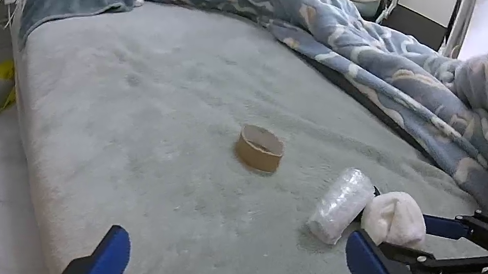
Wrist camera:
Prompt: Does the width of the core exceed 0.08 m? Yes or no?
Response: no

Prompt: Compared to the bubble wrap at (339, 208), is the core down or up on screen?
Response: up

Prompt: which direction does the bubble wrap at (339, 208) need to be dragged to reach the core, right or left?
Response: left

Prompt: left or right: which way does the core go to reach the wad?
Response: right

